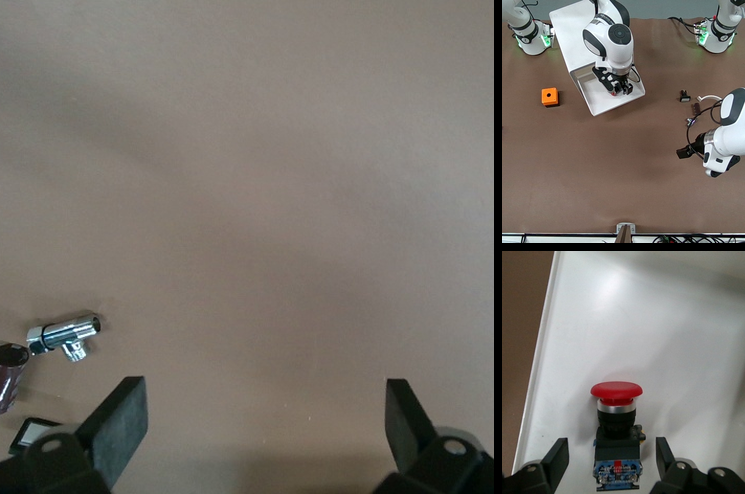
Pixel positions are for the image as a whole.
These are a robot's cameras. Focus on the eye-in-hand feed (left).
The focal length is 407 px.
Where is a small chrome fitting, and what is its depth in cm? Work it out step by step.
Pixel: (64, 335)
Endpoints: (30, 351), (98, 333)
Span in pixels = √((98 − 30)² + (351 − 333)²) = 70 px
Actual span ≈ 5.9 cm
Distance from the camera = focal length × actual span ÷ span in pixels = 407 × 5.9 ÷ 70 = 34.3 cm
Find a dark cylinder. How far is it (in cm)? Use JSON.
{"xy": [1, 378], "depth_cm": 35.8}
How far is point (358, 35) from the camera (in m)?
0.311
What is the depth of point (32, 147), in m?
0.312
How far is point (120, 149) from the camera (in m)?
0.321
